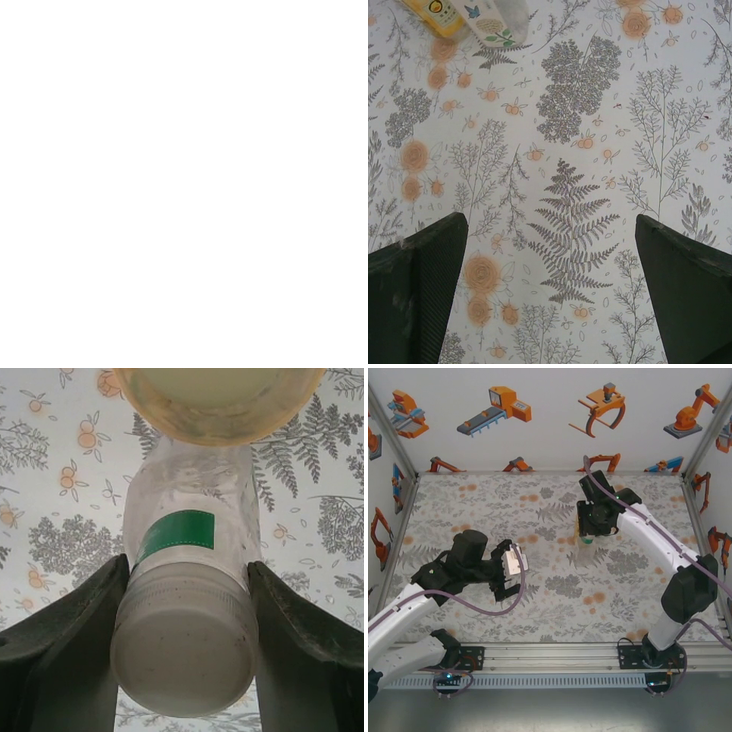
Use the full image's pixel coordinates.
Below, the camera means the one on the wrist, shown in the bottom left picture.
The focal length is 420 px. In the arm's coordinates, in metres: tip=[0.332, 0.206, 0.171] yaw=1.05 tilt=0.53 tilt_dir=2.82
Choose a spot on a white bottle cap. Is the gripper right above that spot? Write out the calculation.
White bottle cap: at (185, 647)
Going straight down, the gripper lands at: (187, 565)
Gap right in the picture ≈ 0.005 m
Gap up in the picture ≈ -0.001 m
Picture right, in the arm's axes = (cos(yaw), sin(yaw)) = (cos(1.05), sin(1.05)) = (0.498, 0.867)
Picture up, in the arm's axes = (-sin(yaw), cos(yaw)) = (-0.867, 0.498)
Move = gap right × picture right + gap up × picture up = 0.005 × (0.498, 0.867) + (-0.001) × (-0.867, 0.498) = (0.003, 0.004) m
Target = tip + move = (0.332, 0.206) + (0.003, 0.004) = (0.335, 0.210) m
Length of the move = √(0.003² + 0.004²) = 0.005 m
Lined up (within 0.02 m)? 0.005 < 0.02, so yes
